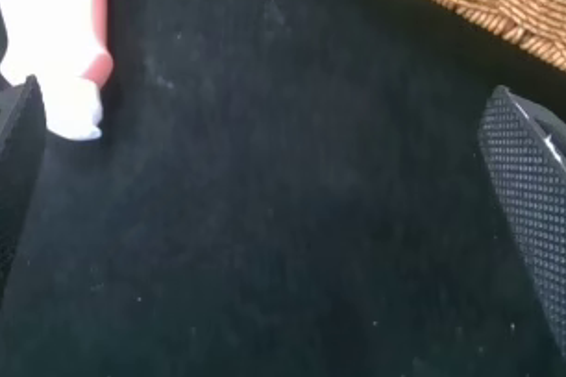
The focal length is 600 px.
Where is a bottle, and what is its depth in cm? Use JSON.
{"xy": [54, 6], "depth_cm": 27.5}
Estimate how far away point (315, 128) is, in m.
0.26
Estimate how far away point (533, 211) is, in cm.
10.0
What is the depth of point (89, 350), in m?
0.24
